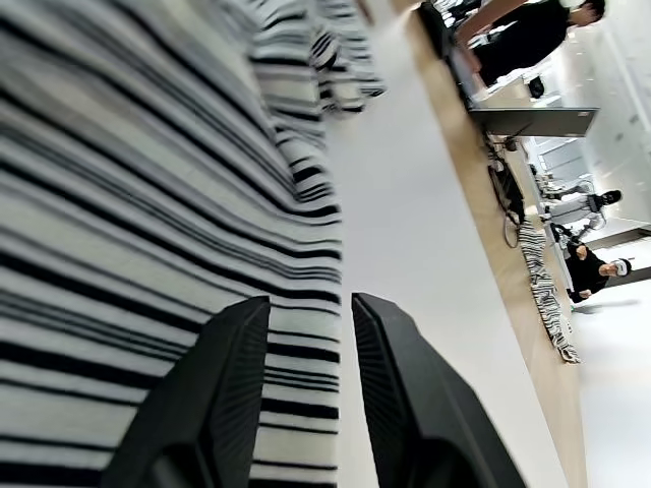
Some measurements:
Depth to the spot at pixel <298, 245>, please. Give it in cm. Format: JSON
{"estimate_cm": 13.6}
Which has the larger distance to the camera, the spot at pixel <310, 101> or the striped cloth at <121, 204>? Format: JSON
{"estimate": "spot at pixel <310, 101>"}
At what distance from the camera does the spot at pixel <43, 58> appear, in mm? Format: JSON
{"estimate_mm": 80}
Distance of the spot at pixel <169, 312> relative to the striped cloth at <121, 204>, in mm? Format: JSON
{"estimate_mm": 34}
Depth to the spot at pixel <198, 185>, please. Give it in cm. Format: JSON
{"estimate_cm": 11.0}
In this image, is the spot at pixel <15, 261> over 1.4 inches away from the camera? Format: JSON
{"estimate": true}
